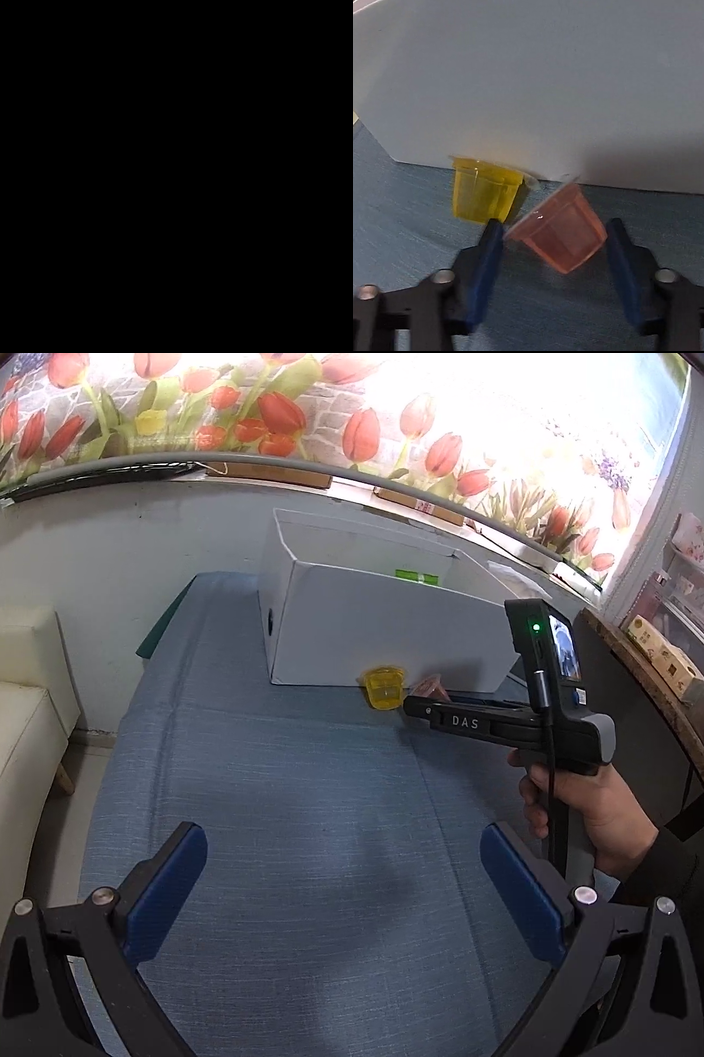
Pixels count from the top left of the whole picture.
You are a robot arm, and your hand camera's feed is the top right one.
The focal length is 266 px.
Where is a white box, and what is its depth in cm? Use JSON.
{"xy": [601, 75], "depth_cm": 8.4}
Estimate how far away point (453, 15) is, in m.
0.074
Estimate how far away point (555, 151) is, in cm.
12.4
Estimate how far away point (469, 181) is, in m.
0.131
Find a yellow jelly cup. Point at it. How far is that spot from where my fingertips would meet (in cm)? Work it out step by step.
Where the fingertips would meet: pixel (555, 230), depth ~ 12.9 cm
Yellow jelly cup: pixel (484, 193), depth ~ 13.4 cm
Forward = object depth - fingertip depth = 13.4 - 12.9 = 0.5 cm
Right of the fingertips ~ -3.6 cm
Down from the fingertips ~ -1.7 cm
Total distance = sqrt(forward**2 + right**2 + down**2) = sqrt(0.5**2 + (-3.6)**2 + (-1.7)**2) = 4.0 cm
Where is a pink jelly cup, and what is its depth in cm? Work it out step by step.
Pixel: (562, 235)
Edge pixels: (536, 253), (592, 209)
Size in pixels = sqrt((592 - 536)**2 + (253 - 209)**2) = 71 px
Actual size ~ 3.1 cm
Distance from the camera = focal length * actual size / size in pixels = 266 * 3.1 / 71 = 11.6 cm
